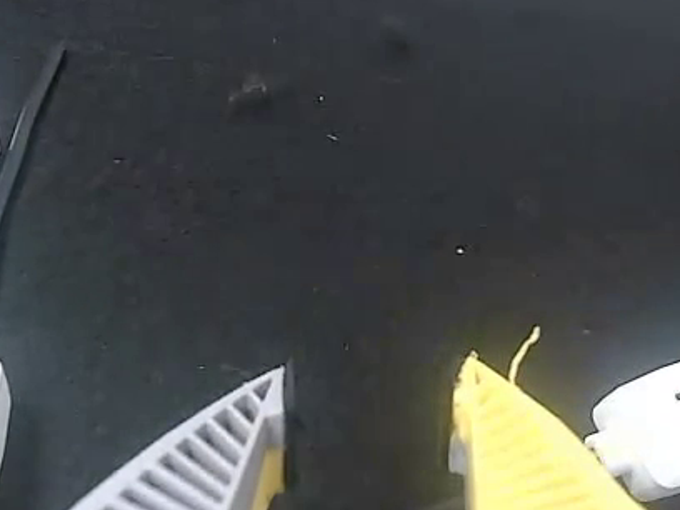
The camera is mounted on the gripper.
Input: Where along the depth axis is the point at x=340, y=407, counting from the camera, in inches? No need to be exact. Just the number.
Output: 8
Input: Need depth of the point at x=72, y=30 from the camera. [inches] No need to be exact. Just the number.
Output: 11
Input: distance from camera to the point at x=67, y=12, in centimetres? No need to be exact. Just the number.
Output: 30
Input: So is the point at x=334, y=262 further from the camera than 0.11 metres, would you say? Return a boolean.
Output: True
